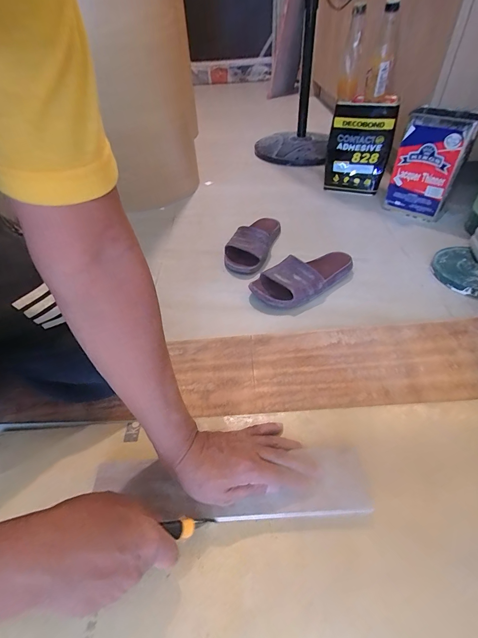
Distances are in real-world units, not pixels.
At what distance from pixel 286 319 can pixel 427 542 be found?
0.371 meters

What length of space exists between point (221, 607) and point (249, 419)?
19.6 cm

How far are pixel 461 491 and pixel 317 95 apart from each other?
7.331ft

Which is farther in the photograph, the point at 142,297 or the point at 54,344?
the point at 54,344

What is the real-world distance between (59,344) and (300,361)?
35.3 cm

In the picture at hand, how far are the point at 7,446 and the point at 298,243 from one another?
2.891 ft

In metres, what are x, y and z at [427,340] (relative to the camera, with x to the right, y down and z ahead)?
(0.321, 0.036, 0.529)

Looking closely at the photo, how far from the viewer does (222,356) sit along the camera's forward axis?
529mm

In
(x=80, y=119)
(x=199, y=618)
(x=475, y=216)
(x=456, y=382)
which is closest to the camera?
(x=80, y=119)

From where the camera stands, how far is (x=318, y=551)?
12.80 inches

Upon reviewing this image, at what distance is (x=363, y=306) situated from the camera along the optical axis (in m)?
0.624

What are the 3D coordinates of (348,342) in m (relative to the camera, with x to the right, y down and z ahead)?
(0.188, 0.040, 0.535)

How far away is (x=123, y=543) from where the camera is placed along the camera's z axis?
255 millimetres

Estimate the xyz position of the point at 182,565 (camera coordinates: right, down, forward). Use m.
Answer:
(-0.058, 0.255, 0.321)

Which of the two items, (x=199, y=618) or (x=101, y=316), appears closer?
(x=101, y=316)

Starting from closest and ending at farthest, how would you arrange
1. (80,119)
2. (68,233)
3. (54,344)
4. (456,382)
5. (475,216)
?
(80,119) → (68,233) → (54,344) → (456,382) → (475,216)

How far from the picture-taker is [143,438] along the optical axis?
1.431 ft

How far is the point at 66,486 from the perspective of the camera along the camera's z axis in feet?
1.308

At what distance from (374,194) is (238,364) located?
2.486ft

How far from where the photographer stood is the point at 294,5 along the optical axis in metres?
1.773

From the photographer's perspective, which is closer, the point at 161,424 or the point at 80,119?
the point at 80,119

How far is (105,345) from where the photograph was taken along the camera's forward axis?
0.897 feet

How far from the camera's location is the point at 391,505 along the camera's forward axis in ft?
1.137
